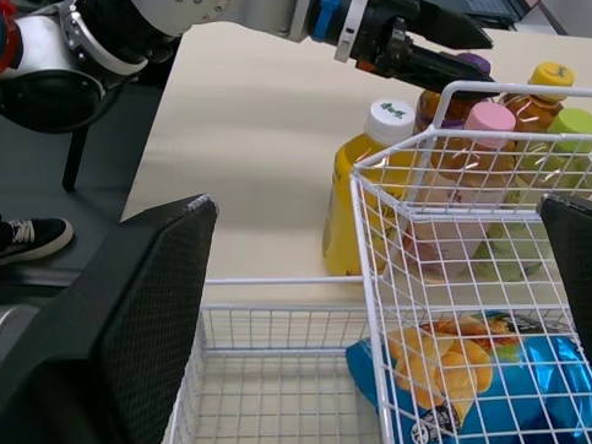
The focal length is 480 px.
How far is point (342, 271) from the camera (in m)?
0.376
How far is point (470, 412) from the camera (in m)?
0.234
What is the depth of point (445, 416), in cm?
23.3
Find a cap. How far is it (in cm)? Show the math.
Location: (390, 118)
Endpoints: (367, 118), (412, 126)
Span in the image = √((412 − 367)² + (126 − 118)²) = 46 px
Physical span ≈ 2.9 cm
Depth = focal length × physical span / span in the image = 480 × 2.9 / 46 = 30.3 cm
